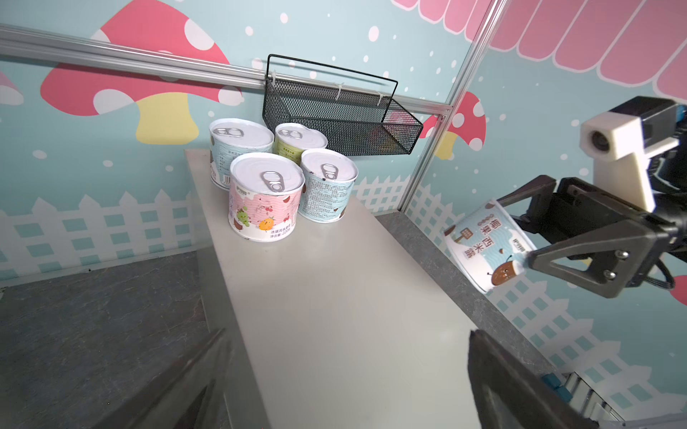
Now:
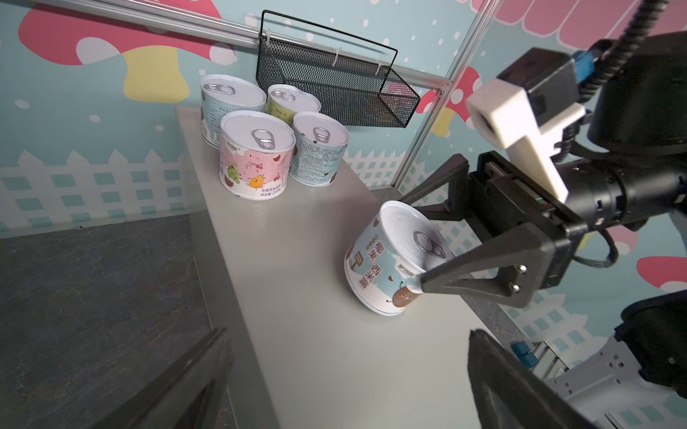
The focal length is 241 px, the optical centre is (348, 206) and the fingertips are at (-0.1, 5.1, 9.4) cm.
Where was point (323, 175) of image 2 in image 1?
[333, 211]
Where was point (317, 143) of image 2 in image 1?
[326, 180]
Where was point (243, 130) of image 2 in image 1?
[253, 173]
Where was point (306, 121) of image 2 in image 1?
[314, 159]
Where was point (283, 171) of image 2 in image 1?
[293, 210]
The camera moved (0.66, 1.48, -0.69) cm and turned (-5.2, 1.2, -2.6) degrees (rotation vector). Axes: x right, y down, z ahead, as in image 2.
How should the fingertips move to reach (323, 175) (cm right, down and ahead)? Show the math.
Same point in image 1: (333, 211)
Lens distortion: small, but non-square pixels can throw off triangulation
Depth ~ 31.2 cm
Right of the camera ~ -3.2 cm
Down from the camera ~ -3.8 cm
From the fingertips = (right, down, depth) - fingertips = (-3.2, -3.8, 31.2) - (-0.1, 5.1, 9.4) = (-3.1, -8.9, 21.8) cm
Is that point where the fingertips would close? no
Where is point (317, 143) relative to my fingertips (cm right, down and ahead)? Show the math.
Same point in image 1: (326, 180)
Lens distortion: small, but non-square pixels can throw off triangulation
Depth ~ 27.9 cm
Right of the camera ~ -3.5 cm
Down from the camera ~ -6.9 cm
From the fingertips = (right, down, depth) - fingertips = (-3.5, -6.9, 27.9) - (-0.1, 5.1, 9.4) = (-3.4, -12.0, 18.5) cm
Is that point where the fingertips would close? no
